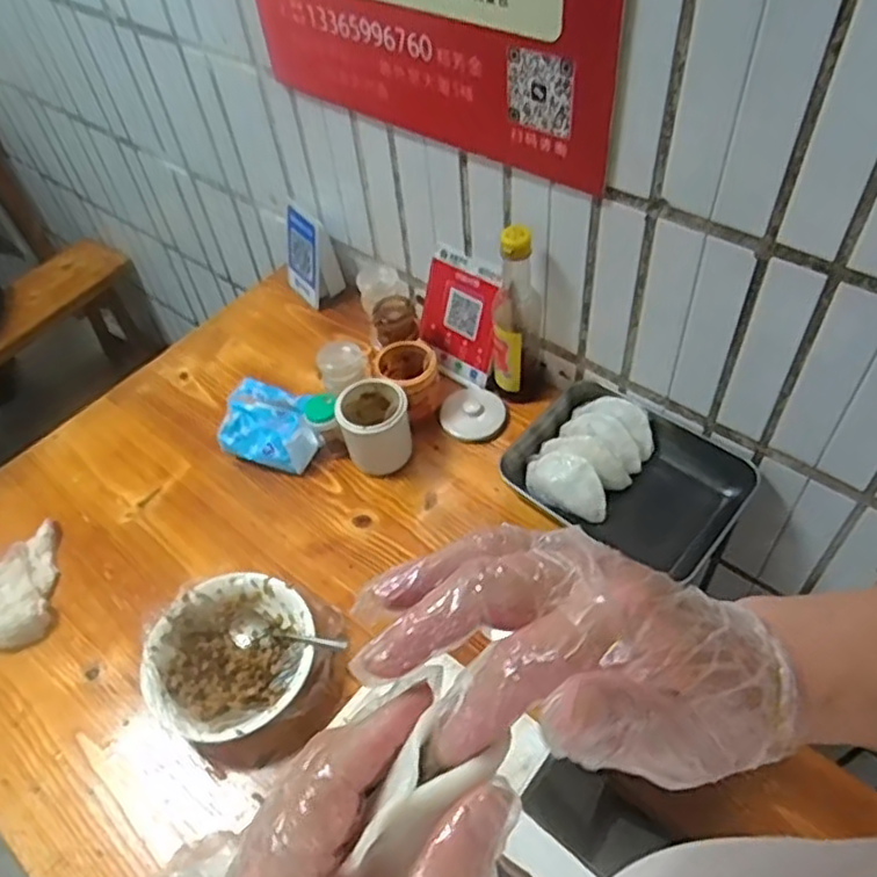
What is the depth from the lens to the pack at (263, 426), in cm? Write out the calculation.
Opposite edges: (226, 411), (321, 443)
Physical span parallel to the image plane ≈ 13.1 cm
Span in pixels = √((321 - 226)² + (443 - 411)²) = 100 px
Focal length ≈ 720 px
Distance from the camera = focal length × physical span / span in pixels = 720 × 13.1 / 100 = 94.3 cm
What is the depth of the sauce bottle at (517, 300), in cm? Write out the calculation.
Opposite edges: (517, 224), (517, 399)
Physical span parallel to the image plane ≈ 21.6 cm
Span in pixels = 399 - 224 = 175 px
Distance from the camera = focal length × physical span / span in pixels = 720 × 21.6 / 175 = 88.9 cm
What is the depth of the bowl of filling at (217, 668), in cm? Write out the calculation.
Opposite edges: (140, 658), (316, 658)
Physical span parallel to the image plane ≈ 18.2 cm
Span in pixels = 316 - 140 = 176 px
Distance from the camera = focal length × physical span / span in pixels = 720 × 18.2 / 176 = 74.5 cm
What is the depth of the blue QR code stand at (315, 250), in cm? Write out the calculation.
Opposite edges: (288, 204), (321, 304)
Physical span parallel to the image plane ≈ 16.1 cm
Span in pixels = √((321 - 288)² + (304 - 204)²) = 105 px
Distance from the camera = focal length × physical span / span in pixels = 720 × 16.1 / 105 = 110.4 cm
